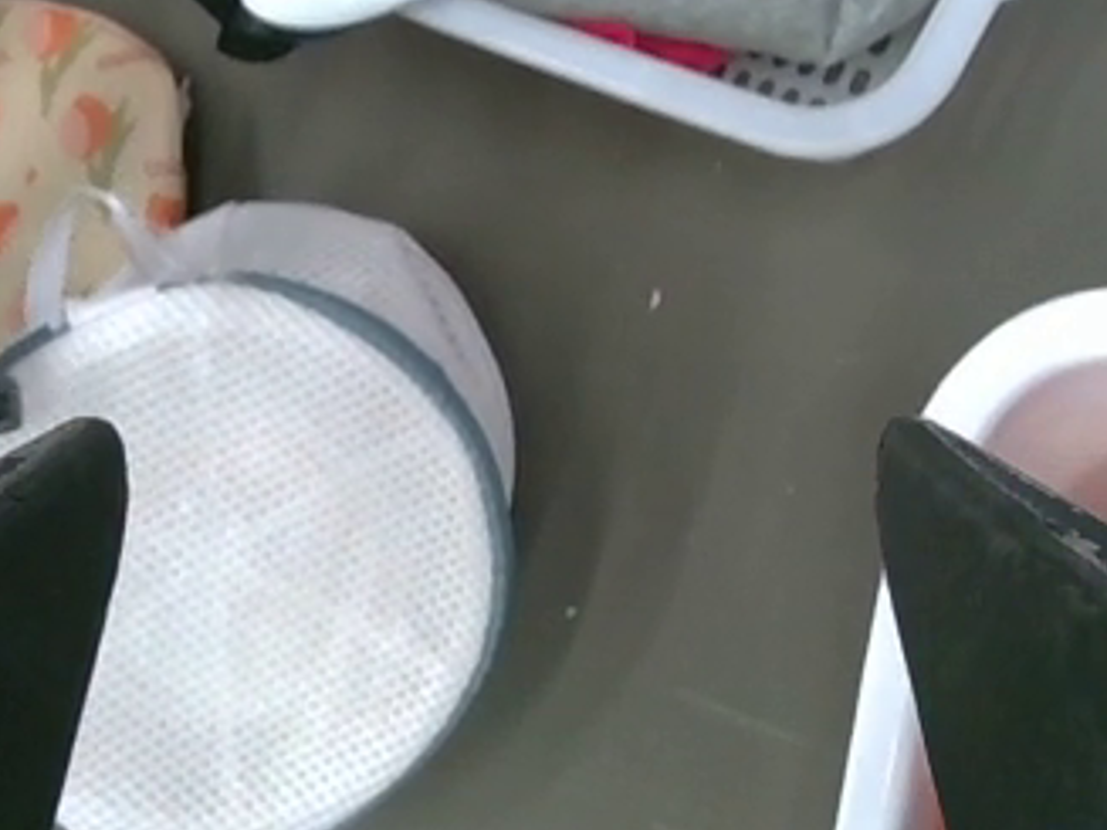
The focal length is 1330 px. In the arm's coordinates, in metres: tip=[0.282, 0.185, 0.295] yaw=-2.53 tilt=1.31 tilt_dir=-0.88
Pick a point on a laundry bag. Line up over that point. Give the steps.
Laundry bag: at (296, 374)
Going straight down, the gripper lands at: (790, 706)
Gap right in the image ≈ -0.111 m
Gap up in the image ≈ 0.077 m
Image right, in the arm's axes = (cos(yaw), sin(yaw)) = (cos(-2.53), sin(-2.53)) = (-0.819, -0.574)
Image up, in the arm's axes = (-sin(yaw), cos(yaw)) = (0.574, -0.819)
Move = gap right × image right + gap up × image up = -0.111 × (-0.819, -0.574) + 0.077 × (0.574, -0.819) = (0.135, 0.001) m
Goal = tip + move = (0.282, 0.185) + (0.135, 0.001) = (0.417, 0.186) m
Length of the move = √(0.135² + 0.001²) = 0.135 m
Lined up before the move (within 0.02 m)? 0.135 ≥ 0.02, so no
